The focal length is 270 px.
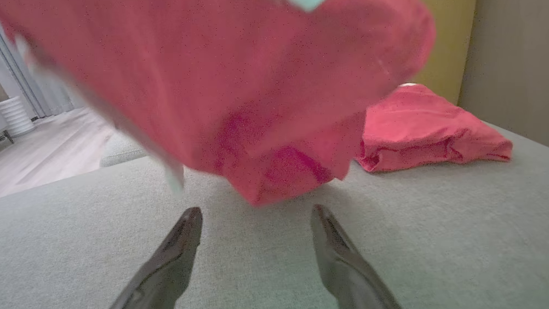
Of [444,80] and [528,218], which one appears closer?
[528,218]

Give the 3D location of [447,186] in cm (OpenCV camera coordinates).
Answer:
(15.5, 2.9, 25.1)

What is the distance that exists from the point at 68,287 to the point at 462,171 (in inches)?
14.49

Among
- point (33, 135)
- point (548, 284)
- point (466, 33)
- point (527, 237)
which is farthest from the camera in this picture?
point (33, 135)

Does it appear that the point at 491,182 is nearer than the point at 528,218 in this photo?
No

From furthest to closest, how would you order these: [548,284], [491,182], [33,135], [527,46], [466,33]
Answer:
[33,135]
[466,33]
[527,46]
[491,182]
[548,284]

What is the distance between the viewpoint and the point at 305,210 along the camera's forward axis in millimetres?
241

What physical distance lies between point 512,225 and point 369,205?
10.2 centimetres

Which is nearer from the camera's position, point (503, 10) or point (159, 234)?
point (159, 234)

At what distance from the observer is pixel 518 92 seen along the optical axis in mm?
570

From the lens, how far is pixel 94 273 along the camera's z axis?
0.663ft

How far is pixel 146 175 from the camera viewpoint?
0.347 meters

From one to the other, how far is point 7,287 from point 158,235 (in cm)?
14.0

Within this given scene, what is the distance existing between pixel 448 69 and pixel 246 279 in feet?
2.199

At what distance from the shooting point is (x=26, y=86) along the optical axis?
10.169 feet

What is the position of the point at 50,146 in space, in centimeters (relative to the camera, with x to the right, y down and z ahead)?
(-178.1, -8.0, 200.8)

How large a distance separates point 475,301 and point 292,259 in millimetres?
115

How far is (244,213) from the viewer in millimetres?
245

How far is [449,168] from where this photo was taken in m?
0.275

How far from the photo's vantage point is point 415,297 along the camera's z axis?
16.4 centimetres

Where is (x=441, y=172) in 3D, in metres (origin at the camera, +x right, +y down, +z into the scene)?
(0.160, 0.018, 0.271)

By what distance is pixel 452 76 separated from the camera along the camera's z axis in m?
0.656

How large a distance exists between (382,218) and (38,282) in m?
0.299
